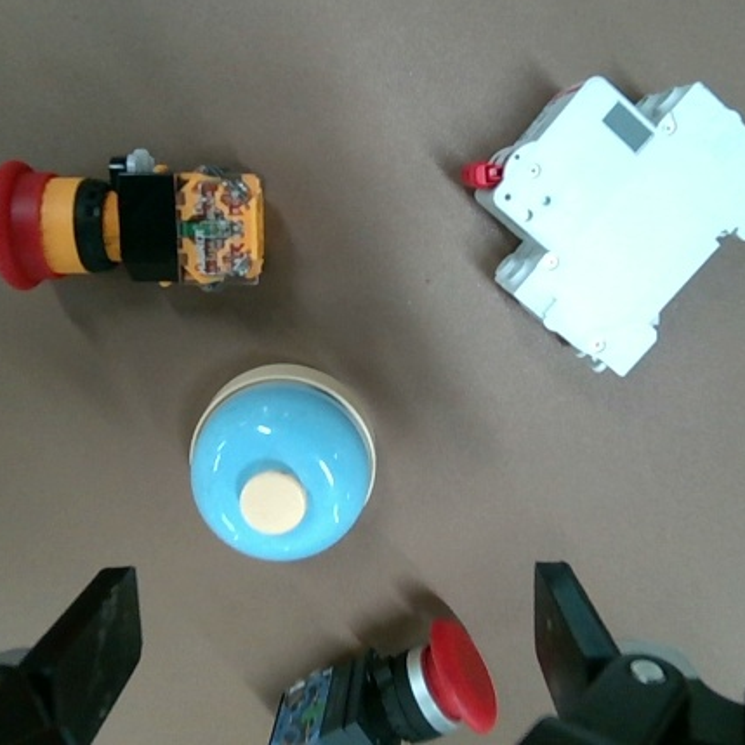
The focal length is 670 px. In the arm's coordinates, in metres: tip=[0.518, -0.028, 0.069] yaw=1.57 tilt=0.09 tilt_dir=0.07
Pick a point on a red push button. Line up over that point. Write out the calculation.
Red push button: pixel (403, 702)
Where the gripper would land: (343, 495)
Error right in the picture ~ 0.019 m
Error up in the picture ~ -0.077 m
Picture right, in the arm's axes = (cos(yaw), sin(yaw)) = (cos(1.57), sin(1.57)) = (0.001, 1.000)
Picture up, in the arm's axes = (-sin(yaw), cos(yaw)) = (-1.000, 0.001)
Move = error right * picture right + error up * picture up = 0.019 * (0.001, 1.000) + (-0.077) * (-1.000, 0.001) = (0.077, 0.019) m
New position = tip + move = (0.518, -0.028) + (0.077, 0.019) = (0.595, -0.009) m
Distance to move = sqrt(0.077**2 + 0.019**2) = 0.079 m
Lined up before moving (within 0.02 m)? 0.079 >= 0.02, so no
